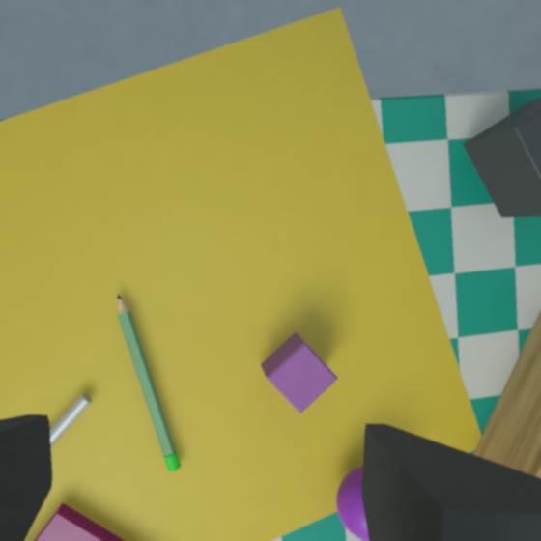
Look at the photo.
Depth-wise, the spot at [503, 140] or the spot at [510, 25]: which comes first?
The spot at [503, 140]
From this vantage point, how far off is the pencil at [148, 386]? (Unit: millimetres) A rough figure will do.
300 mm
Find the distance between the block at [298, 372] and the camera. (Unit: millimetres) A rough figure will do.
290 mm
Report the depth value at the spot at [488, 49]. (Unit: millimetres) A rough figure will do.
1100 mm
